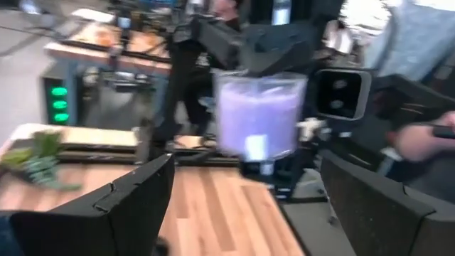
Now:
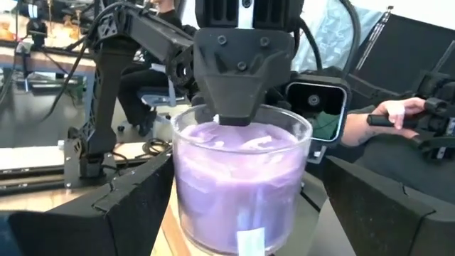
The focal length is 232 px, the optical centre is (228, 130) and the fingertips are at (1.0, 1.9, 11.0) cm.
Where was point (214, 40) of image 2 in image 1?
[256, 33]
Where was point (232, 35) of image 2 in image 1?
[270, 29]
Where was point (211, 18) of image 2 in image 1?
[258, 18]
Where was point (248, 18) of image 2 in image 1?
[285, 16]
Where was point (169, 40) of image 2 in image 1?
[229, 42]
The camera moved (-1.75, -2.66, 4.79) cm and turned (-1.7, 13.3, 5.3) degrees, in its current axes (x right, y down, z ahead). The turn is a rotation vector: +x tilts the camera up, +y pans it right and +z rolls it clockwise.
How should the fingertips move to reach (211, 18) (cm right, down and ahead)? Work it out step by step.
Match in image 1: (258, 18)
Lens distortion: small, but the point shifts too little to triangulate reliably
Depth by eye ≈ 14.5 cm
Right of the camera = (x - centre x) × depth / focal length = (211 - 228) × 14.5 / 232 = -1.1 cm
Down from the camera = (y - centre y) × depth / focal length = (18 - 130) × 14.5 / 232 = -7.0 cm
From the fingertips = (right, down, depth) - fingertips = (-1.1, -7.0, 14.5) - (1.0, 1.9, 11.0) = (-2.1, -8.9, 3.5) cm
Between the fingers? no
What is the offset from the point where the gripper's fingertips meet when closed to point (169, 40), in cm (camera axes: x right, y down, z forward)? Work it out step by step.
Match in image 1: (229, 42)
Lens distortion: small
Without the rotation = (229, 42) rotated by (1.7, -13.3, -5.3) degrees = (165, 34)
Parallax in y = 34 - 40 = -6 px, too small to triangulate
Depth by eye ≈ 31.1 cm
Right of the camera ≈ -8.0 cm
Down from the camera ≈ -12.2 cm
From the fingertips = (right, down, depth) - fingertips = (-8.0, -12.2, 31.1) - (1.0, 1.9, 11.0) = (-9.0, -14.1, 20.1) cm
Between the fingers? no
